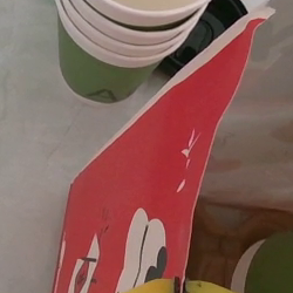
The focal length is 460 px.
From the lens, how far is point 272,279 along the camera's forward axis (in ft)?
0.62

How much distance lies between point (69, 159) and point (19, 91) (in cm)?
6.7

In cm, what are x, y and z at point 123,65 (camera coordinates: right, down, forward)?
(-1.3, -4.9, 27.8)

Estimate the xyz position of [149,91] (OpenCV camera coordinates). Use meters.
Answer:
(0.003, -0.047, 0.387)

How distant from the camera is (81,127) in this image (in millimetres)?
365

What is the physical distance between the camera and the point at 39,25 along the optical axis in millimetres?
381

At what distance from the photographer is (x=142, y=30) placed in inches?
9.51

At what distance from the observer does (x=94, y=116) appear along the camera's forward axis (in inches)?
14.57

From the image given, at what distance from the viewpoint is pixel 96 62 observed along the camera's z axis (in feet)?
0.94

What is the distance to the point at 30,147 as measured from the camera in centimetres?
35.0

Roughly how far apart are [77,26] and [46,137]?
0.12 m

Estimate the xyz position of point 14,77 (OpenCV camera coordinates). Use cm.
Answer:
(-10.2, -5.3, 36.3)

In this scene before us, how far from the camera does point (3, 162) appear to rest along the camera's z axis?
0.34m

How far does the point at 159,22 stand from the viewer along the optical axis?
23.5 centimetres
